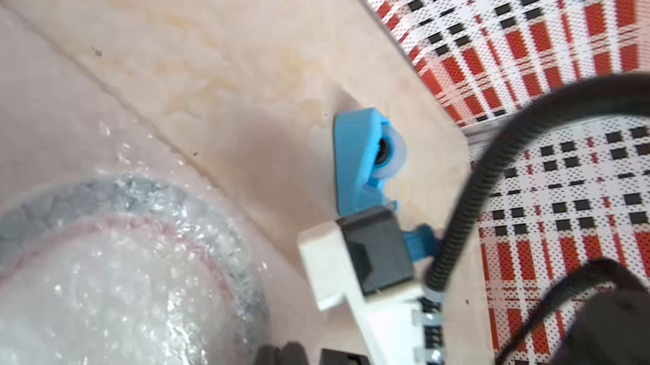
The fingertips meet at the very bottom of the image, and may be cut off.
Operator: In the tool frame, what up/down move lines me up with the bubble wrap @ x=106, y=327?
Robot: down by 55 millimetres
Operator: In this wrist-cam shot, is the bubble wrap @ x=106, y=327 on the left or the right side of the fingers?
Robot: left
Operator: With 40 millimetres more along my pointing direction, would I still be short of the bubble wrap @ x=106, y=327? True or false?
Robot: true
